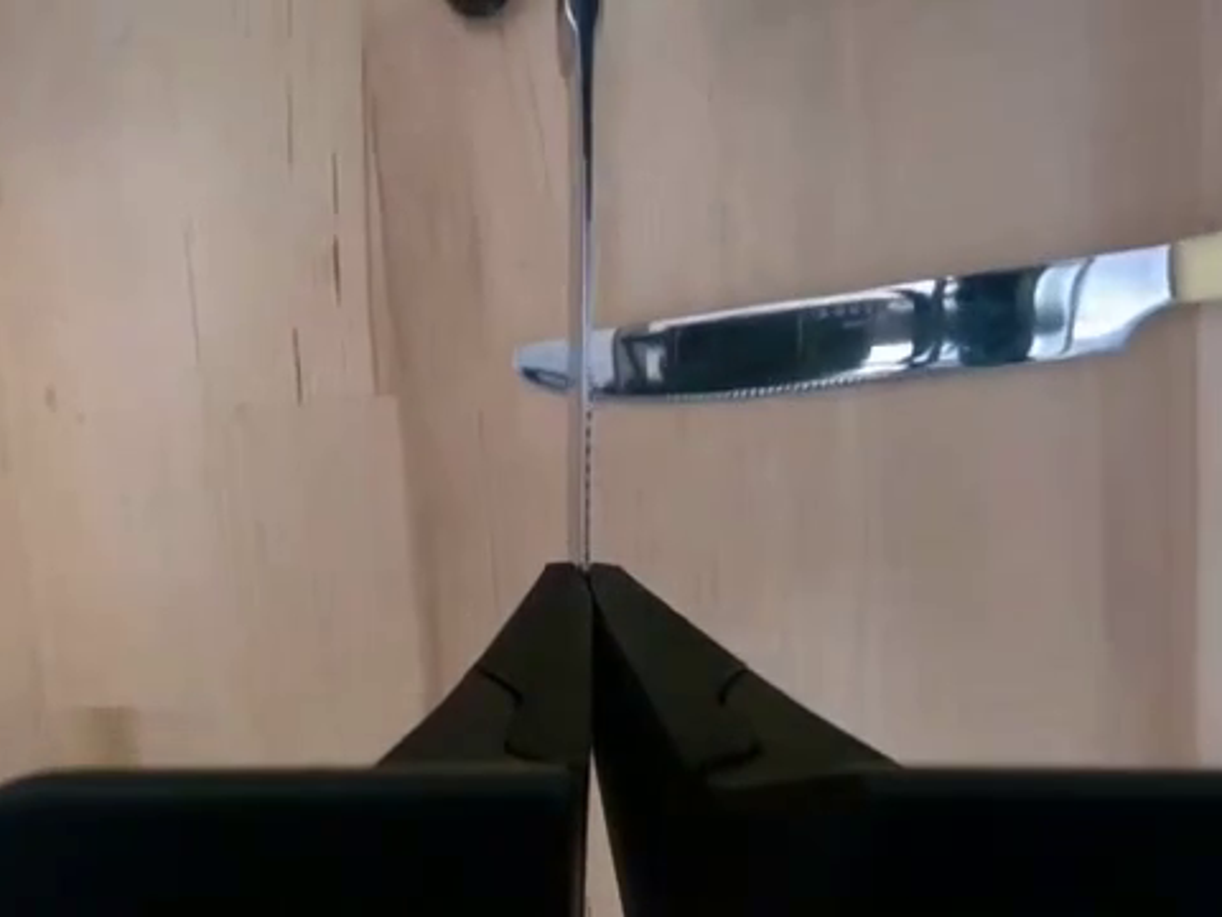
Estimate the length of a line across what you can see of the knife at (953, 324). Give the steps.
Real size ≈ 1.6 cm
Endpoints: (945, 276), (960, 366)
Size in pixels = √((960 - 945)² + (366 - 276)²) = 91 px
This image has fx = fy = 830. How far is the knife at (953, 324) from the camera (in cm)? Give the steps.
Depth = focal length × real size / size in pixels = 830 × 1.6 / 91 = 14.6 cm
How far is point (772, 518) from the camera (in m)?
0.15
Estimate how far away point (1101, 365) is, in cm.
13.7
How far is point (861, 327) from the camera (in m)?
0.14
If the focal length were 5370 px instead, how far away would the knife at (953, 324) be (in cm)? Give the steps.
Depth = focal length × real size / size in pixels = 5370 × 1.6 / 91 = 94.4 cm
